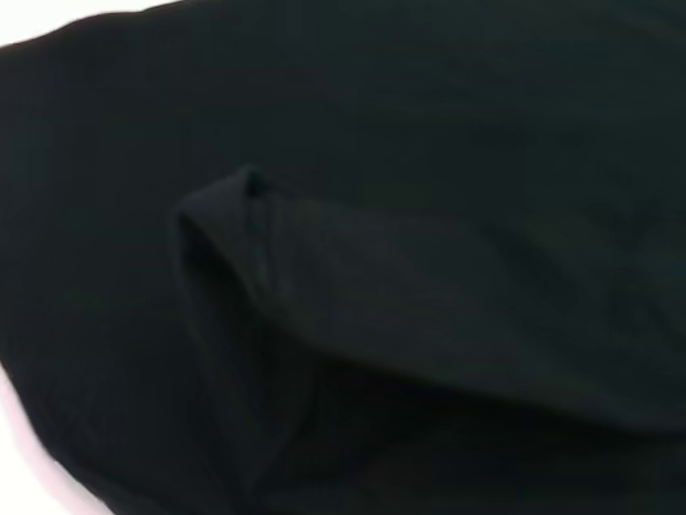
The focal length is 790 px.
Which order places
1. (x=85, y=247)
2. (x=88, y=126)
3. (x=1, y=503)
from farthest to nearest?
(x=88, y=126)
(x=85, y=247)
(x=1, y=503)

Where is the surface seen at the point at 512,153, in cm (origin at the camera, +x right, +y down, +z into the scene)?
(7.6, -4.7, 36.1)

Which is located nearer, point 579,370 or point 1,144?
point 579,370

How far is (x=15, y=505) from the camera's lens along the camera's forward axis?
0.736 ft

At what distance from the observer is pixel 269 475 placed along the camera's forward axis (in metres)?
0.229

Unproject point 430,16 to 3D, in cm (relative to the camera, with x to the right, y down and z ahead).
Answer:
(5.0, -13.8, 46.1)

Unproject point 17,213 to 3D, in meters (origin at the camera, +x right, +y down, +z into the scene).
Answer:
(-0.131, -0.018, 0.323)

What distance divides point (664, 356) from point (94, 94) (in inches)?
11.08

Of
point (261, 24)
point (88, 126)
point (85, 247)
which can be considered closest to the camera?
point (85, 247)

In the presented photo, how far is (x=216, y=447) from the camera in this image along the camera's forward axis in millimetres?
238

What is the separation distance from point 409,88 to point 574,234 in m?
0.128

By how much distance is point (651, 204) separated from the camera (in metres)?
0.334

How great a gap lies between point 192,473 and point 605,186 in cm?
21.3

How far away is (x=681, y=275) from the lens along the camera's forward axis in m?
0.299

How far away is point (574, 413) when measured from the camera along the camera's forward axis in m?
0.244

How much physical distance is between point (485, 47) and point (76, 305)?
0.263 meters

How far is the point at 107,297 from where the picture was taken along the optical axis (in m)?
0.287

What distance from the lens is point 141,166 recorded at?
1.141 feet

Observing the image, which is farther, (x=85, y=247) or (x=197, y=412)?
(x=85, y=247)

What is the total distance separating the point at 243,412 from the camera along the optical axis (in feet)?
0.782

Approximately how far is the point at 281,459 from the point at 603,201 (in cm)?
18.2

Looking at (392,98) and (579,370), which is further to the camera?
(392,98)

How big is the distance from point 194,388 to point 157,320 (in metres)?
0.035
